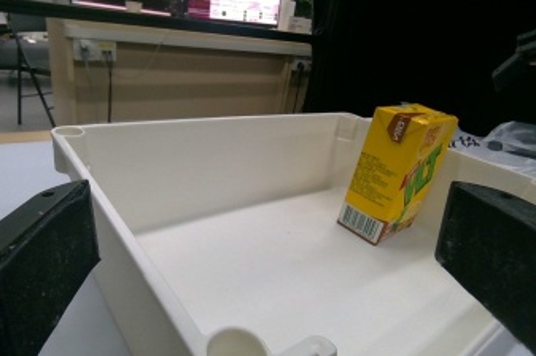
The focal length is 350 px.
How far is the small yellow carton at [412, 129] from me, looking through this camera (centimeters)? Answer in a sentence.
The camera sees the small yellow carton at [412, 129] at a depth of 25.2 cm.

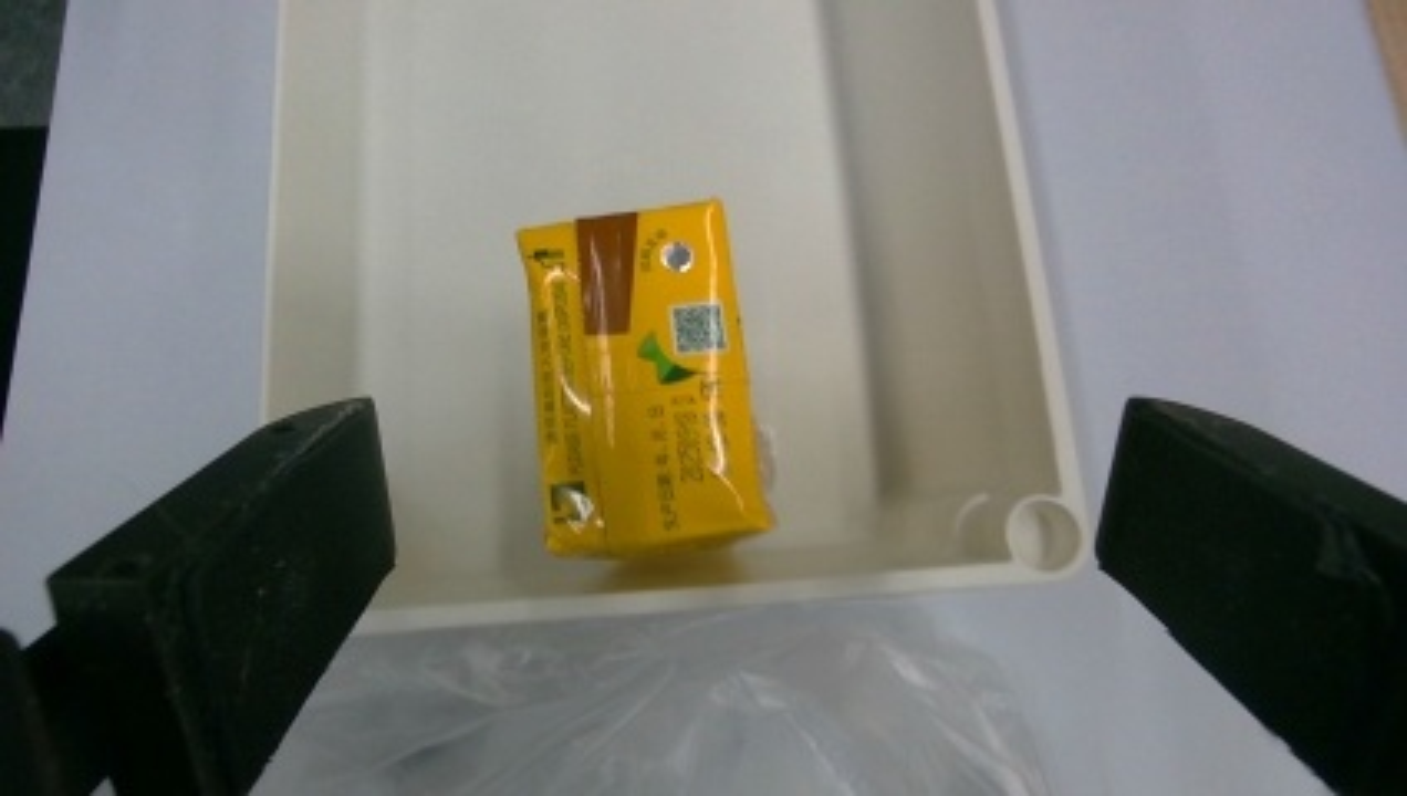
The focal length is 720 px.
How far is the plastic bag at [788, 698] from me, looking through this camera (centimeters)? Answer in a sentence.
The camera sees the plastic bag at [788, 698] at a depth of 19.3 cm.

